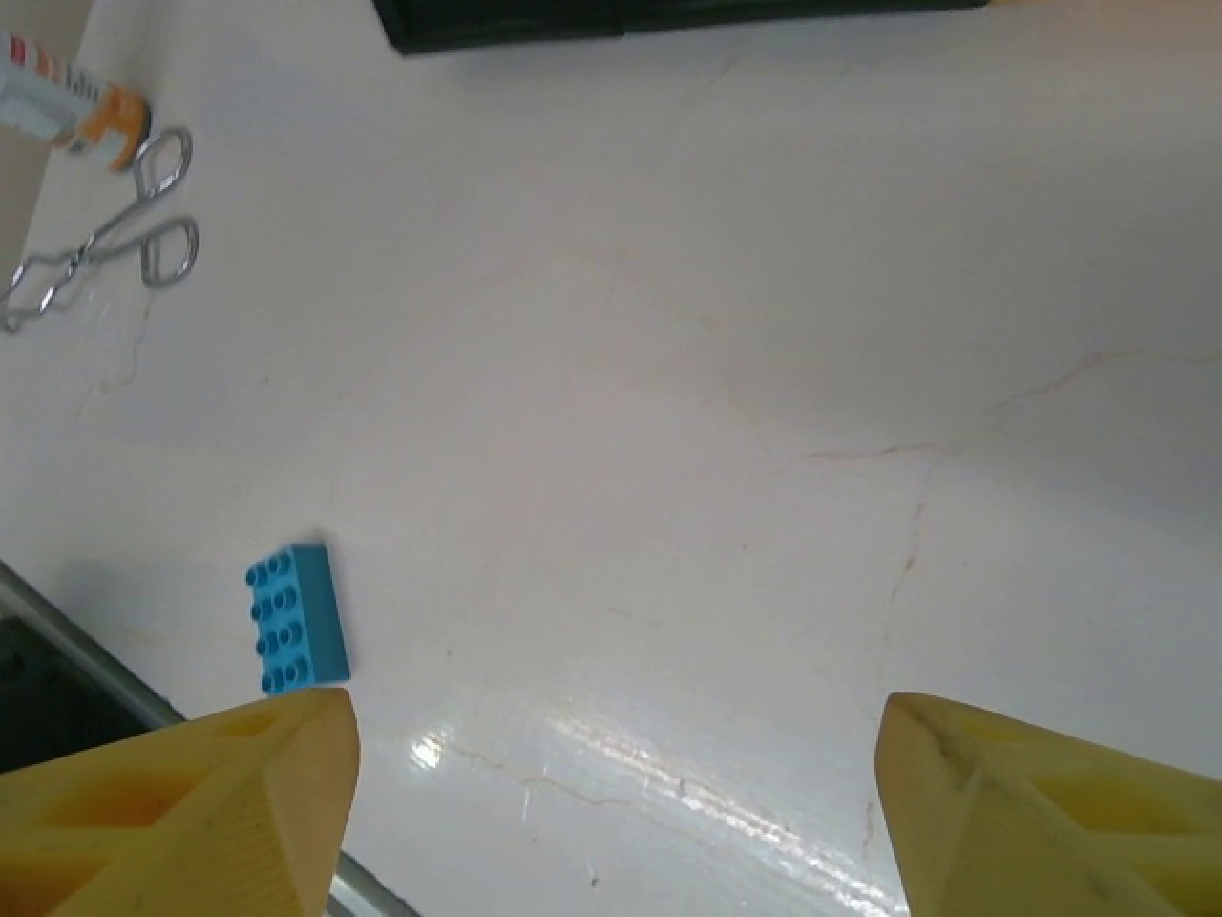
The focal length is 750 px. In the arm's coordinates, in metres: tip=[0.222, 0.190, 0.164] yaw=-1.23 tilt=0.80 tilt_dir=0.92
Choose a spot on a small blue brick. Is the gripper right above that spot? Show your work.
Small blue brick: at (294, 612)
Going straight down, the gripper lands at: (865, 648)
Offset right in the image ≈ -0.236 m
Offset up in the image ≈ 0.006 m
Image right, in the arm's axes = (cos(yaw), sin(yaw)) = (cos(-1.23), sin(-1.23)) = (0.334, -0.942)
Image up, in the arm's axes = (-sin(yaw), cos(yaw)) = (0.942, 0.334)
Move = offset right × image right + offset up × image up = -0.236 × (0.334, -0.942) + 0.006 × (0.942, 0.334) = (-0.073, 0.224) m
Goal = tip + move = (0.222, 0.190) + (-0.073, 0.224) = (0.149, 0.414) m
Distance to move = √((-0.073)² + 0.224²) = 0.236 m
Lined up (within 0.02 m)? 0.236 ≥ 0.02, so no
